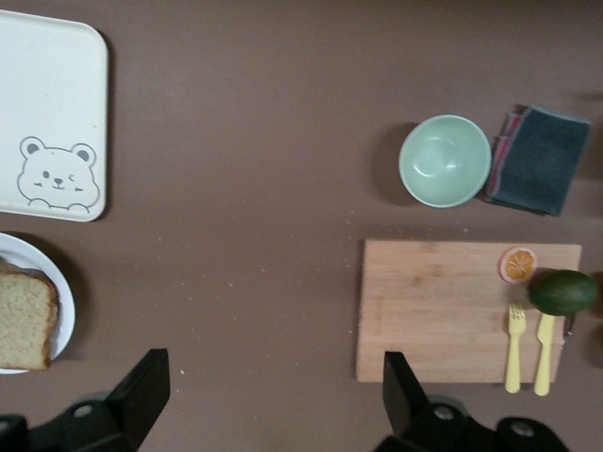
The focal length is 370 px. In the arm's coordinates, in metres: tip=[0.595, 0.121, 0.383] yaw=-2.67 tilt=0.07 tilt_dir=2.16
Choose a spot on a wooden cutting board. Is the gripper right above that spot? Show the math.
Wooden cutting board: at (436, 297)
Where the gripper would land: (291, 218)
Error right in the picture ~ 0.220 m
Error up in the picture ~ -0.123 m
Picture right, in the arm's axes = (cos(yaw), sin(yaw)) = (cos(-2.67), sin(-2.67)) = (-0.891, -0.454)
Picture up, in the arm's axes = (-sin(yaw), cos(yaw)) = (0.454, -0.891)
Move = error right * picture right + error up * picture up = 0.220 * (-0.891, -0.454) + (-0.123) * (0.454, -0.891) = (-0.252, 0.010) m
New position = tip + move = (0.595, 0.121) + (-0.252, 0.010) = (0.343, 0.131) m
Distance to move = sqrt((-0.252)**2 + 0.010**2) = 0.252 m
Lined up (within 0.02 m)? 0.252 >= 0.02, so no
